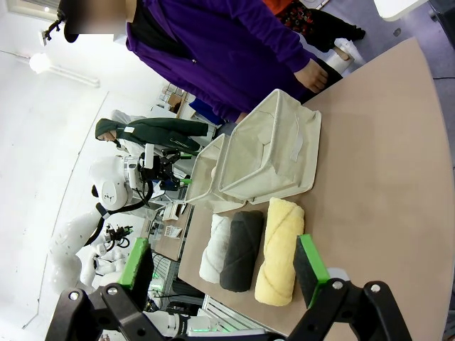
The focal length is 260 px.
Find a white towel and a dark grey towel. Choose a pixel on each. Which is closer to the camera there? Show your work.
White towel: pixel (212, 263), depth ≈ 74.3 cm
Dark grey towel: pixel (247, 225), depth ≈ 65.4 cm
Compare the depths: 65.4 < 74.3
Closer: dark grey towel
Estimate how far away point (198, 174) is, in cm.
104.5
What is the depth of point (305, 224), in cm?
53.6
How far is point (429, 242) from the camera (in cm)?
27.4
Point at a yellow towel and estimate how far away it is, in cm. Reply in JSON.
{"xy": [275, 280], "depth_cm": 46.6}
